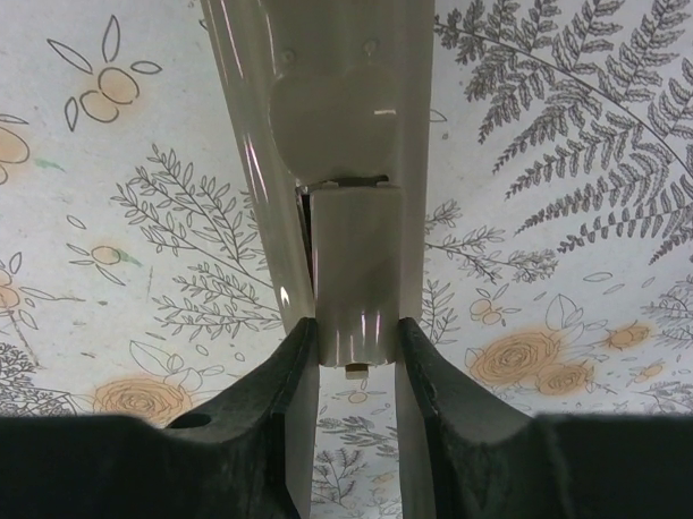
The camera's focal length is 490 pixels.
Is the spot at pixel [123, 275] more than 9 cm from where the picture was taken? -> yes
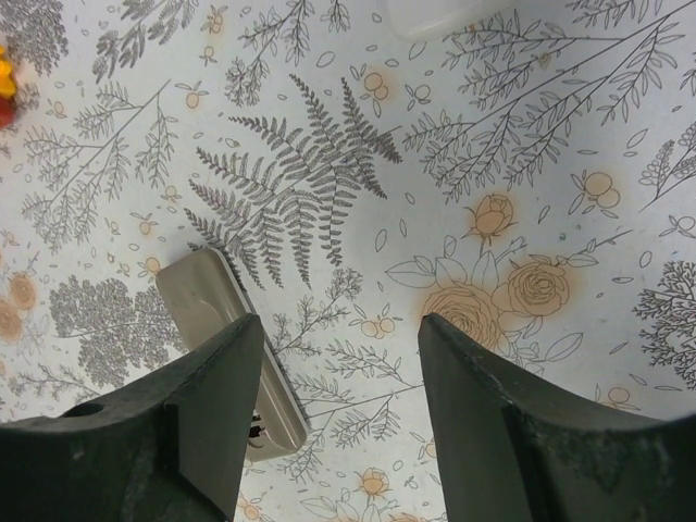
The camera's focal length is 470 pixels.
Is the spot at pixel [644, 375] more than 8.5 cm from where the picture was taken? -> yes
